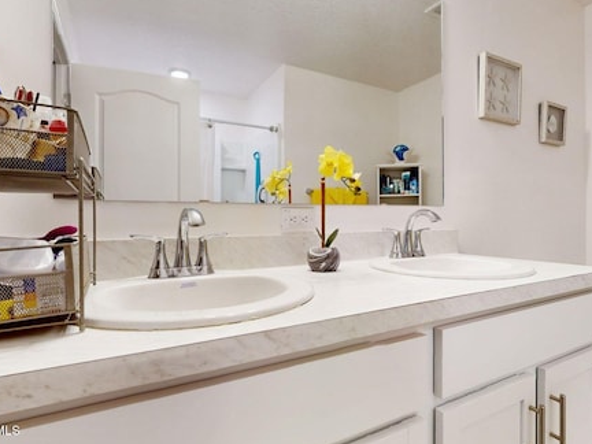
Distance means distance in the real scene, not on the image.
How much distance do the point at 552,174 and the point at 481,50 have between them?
2.53 ft

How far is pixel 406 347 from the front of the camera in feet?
1.96

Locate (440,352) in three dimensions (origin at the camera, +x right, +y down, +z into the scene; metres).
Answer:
(0.27, 0.25, 0.63)

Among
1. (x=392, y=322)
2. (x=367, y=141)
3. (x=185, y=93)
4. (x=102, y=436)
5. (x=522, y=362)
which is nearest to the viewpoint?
(x=102, y=436)

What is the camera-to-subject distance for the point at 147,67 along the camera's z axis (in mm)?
919

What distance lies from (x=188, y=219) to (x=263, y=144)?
1.18ft

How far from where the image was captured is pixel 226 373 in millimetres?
470

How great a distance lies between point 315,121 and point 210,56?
37 cm

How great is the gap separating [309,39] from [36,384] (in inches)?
44.6

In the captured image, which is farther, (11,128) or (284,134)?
(284,134)

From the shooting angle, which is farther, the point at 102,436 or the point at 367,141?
the point at 367,141

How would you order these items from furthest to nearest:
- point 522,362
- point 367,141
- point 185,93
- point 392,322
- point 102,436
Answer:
1. point 367,141
2. point 185,93
3. point 522,362
4. point 392,322
5. point 102,436

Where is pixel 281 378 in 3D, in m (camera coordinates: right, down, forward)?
(-0.02, 0.22, 0.49)

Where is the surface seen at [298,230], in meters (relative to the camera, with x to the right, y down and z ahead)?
(0.01, 0.03, 1.09)

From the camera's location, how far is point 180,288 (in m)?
0.80

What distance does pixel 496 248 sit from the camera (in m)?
1.52

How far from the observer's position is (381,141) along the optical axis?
1.25 m

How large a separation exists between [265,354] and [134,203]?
2.05ft

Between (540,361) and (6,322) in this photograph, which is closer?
(6,322)

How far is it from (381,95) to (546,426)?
3.58ft

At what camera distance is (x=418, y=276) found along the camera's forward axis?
855 mm

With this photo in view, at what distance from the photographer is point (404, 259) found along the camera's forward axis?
3.81 feet

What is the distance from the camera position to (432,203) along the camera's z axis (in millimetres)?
1349
